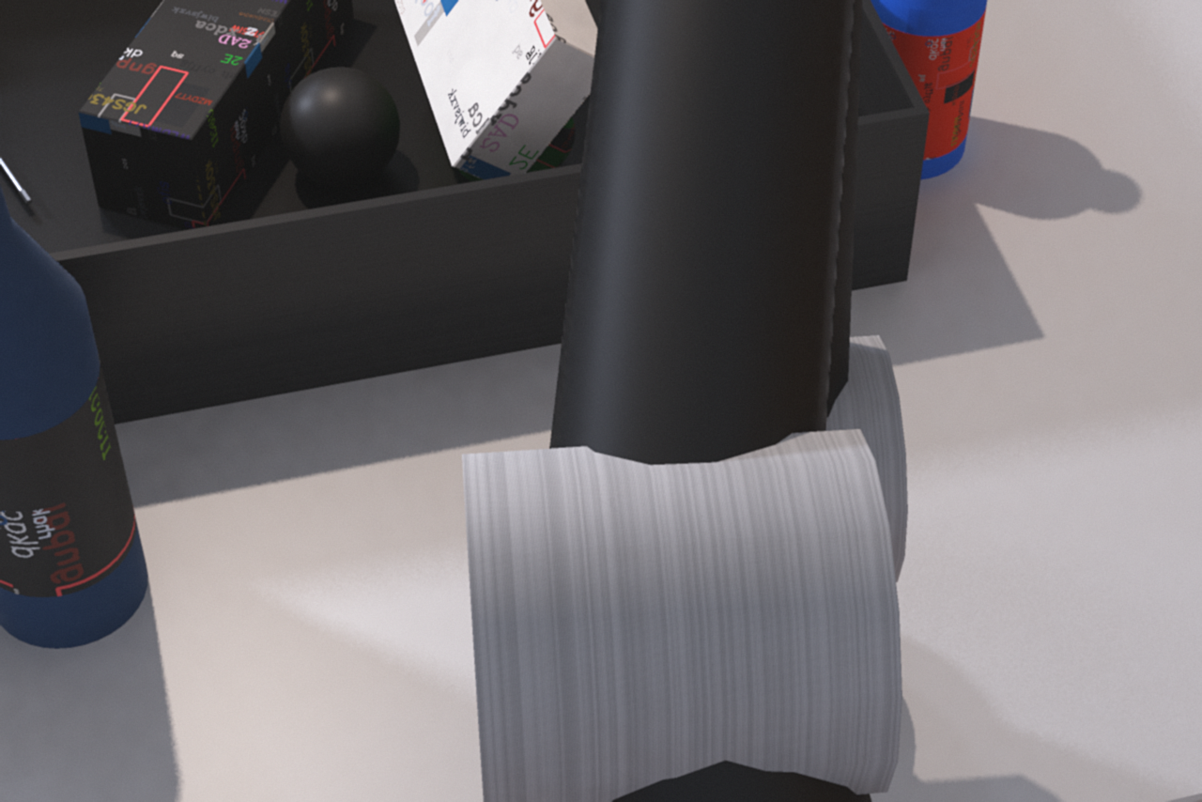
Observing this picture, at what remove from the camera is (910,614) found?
1.135 meters

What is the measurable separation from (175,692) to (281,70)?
0.407m

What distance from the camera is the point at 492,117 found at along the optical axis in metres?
1.192

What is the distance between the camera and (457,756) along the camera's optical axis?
1.081m

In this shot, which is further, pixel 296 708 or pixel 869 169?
pixel 869 169

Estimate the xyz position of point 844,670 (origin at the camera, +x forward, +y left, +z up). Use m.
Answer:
(0.622, -0.064, -0.071)

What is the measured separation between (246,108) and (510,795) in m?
0.751

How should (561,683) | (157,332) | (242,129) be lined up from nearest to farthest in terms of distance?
(561,683)
(157,332)
(242,129)

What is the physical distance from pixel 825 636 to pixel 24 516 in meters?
0.532

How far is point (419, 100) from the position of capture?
138.5 centimetres

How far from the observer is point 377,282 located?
3.905ft

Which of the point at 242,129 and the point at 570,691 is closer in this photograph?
the point at 570,691

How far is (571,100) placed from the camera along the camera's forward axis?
1.197 meters

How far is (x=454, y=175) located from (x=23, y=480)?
15.32 inches

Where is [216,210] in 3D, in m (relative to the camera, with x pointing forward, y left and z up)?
(1.311, 0.214, 0.106)

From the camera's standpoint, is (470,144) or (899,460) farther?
(470,144)

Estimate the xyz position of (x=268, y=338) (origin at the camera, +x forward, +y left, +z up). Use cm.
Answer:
(120.0, 16.9, 3.2)

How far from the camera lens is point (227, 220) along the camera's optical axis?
1.317m

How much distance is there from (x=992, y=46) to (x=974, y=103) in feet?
0.181

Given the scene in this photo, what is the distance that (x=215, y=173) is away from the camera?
129.7 centimetres

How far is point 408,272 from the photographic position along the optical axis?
3.907 feet

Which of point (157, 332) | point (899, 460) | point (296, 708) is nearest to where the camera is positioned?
point (899, 460)

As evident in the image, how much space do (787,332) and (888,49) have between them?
0.594 m
